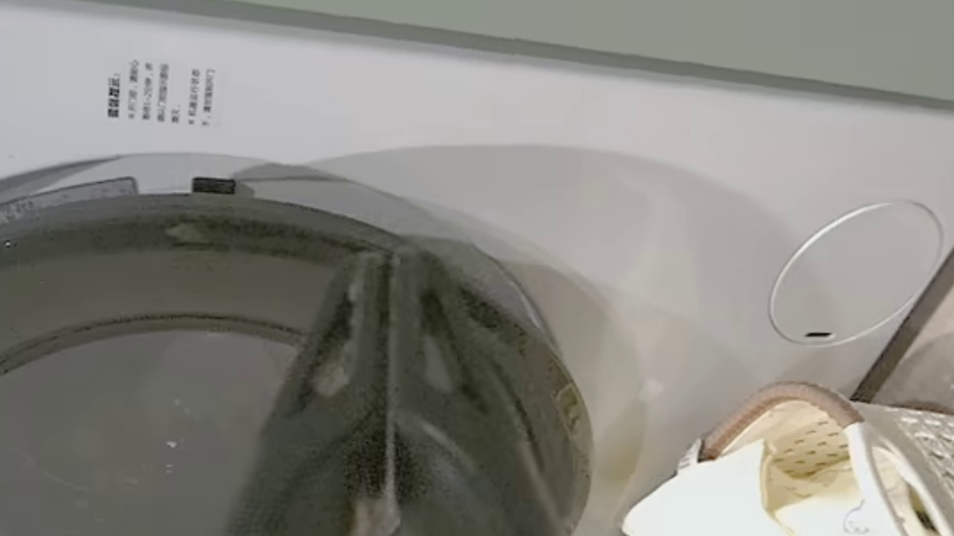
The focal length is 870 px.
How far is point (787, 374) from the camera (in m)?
0.571
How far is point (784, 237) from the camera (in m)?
0.504
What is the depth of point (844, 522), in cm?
43.9
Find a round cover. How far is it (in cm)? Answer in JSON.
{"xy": [855, 273], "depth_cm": 53.1}
